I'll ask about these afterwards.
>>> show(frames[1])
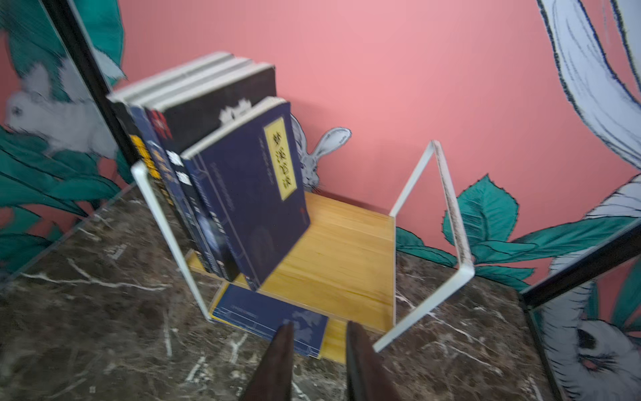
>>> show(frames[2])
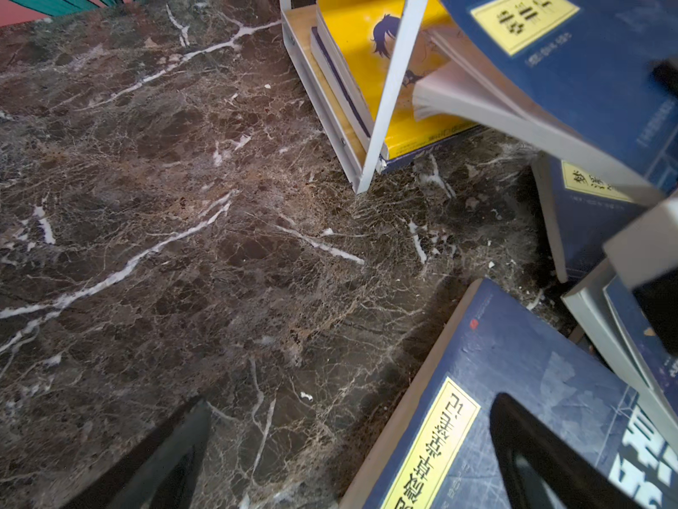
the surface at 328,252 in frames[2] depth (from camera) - 254 mm
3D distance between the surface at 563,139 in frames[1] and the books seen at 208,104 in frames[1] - 558 mm
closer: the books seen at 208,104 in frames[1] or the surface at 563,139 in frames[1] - the books seen at 208,104 in frames[1]
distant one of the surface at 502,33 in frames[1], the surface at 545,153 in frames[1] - the surface at 545,153 in frames[1]
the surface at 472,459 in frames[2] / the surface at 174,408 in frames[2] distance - 208 mm
